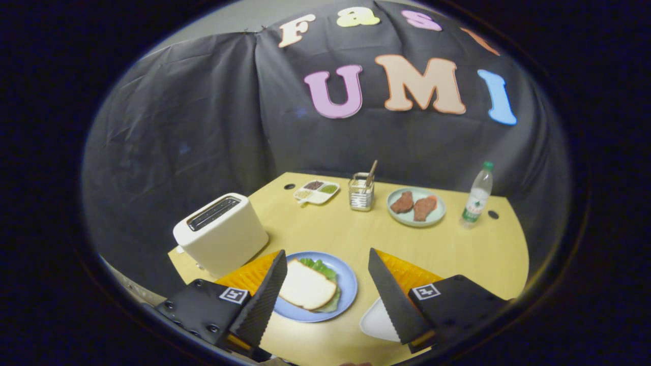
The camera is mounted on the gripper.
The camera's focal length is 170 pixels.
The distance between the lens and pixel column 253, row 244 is 15.5 in.
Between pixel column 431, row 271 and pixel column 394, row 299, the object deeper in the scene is pixel column 431, row 271.
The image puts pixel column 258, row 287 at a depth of 3.1 in.
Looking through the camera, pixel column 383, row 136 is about 26.8 in away.
